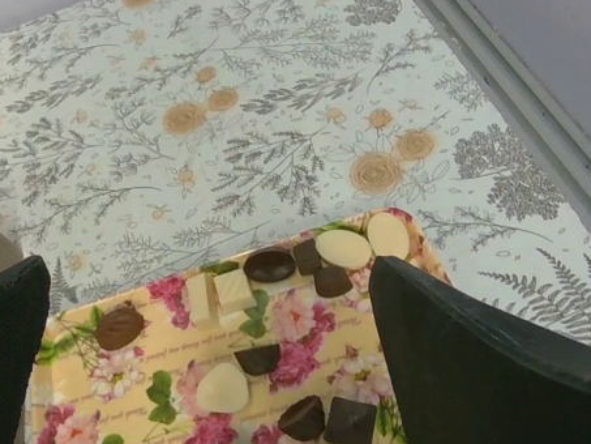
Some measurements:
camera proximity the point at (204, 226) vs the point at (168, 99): the point at (204, 226)
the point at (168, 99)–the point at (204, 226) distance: 149 mm
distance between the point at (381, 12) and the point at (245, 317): 327 mm
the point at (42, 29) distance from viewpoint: 603 mm
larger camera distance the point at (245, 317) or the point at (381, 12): the point at (381, 12)
